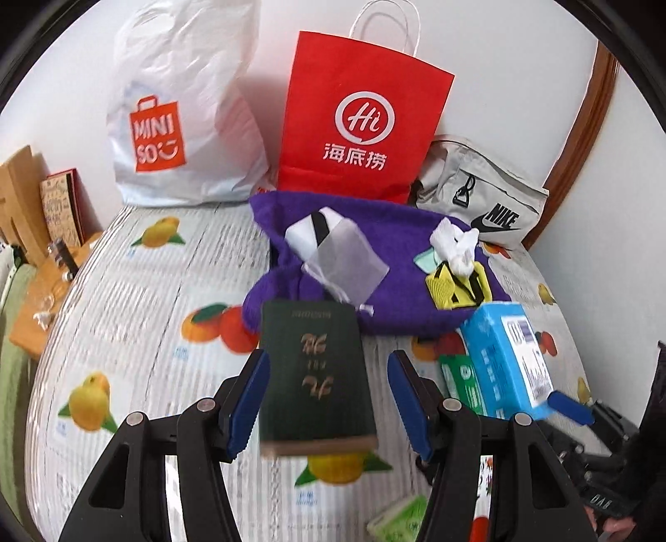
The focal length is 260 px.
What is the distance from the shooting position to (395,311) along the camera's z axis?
0.824 feet

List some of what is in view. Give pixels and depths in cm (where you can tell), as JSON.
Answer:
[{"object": "red paper bag", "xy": [358, 116], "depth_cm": 30.3}, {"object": "purple towel", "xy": [387, 308]}, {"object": "black band", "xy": [320, 228]}, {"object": "dark green box", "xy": [314, 375], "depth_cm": 16.8}, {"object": "white glove", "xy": [456, 246]}, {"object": "blue tissue box", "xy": [508, 358], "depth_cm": 21.8}]

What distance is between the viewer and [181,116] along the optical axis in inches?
8.08

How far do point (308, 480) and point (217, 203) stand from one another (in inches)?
14.95

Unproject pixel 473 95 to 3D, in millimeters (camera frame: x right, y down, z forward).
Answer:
(301, -404, 350)

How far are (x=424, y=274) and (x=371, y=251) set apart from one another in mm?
87

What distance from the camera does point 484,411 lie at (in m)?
0.23

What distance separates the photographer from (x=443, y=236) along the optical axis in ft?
1.06

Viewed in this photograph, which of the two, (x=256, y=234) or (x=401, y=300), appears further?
(x=256, y=234)

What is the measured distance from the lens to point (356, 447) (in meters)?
0.14

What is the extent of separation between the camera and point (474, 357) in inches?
10.64

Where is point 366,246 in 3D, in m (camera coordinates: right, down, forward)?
(0.048, -0.056, 0.324)

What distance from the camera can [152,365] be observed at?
0.19 meters

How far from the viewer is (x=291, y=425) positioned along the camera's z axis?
0.14m

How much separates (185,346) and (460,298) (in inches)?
13.08

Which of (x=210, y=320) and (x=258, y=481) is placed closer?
(x=258, y=481)

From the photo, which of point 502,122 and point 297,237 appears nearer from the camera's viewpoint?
point 297,237

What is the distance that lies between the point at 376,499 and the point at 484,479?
0.13 m
